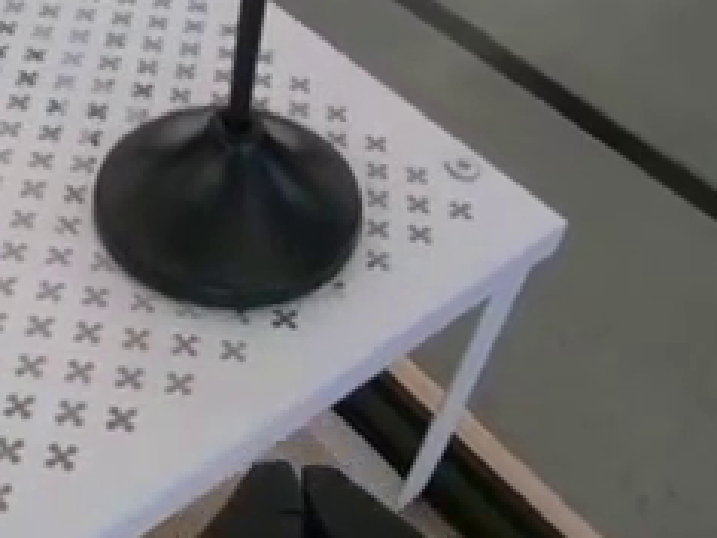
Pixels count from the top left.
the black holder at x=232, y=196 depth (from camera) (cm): 23.4
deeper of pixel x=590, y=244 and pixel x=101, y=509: pixel x=590, y=244
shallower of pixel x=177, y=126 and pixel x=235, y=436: pixel x=235, y=436
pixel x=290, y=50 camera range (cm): 30.9
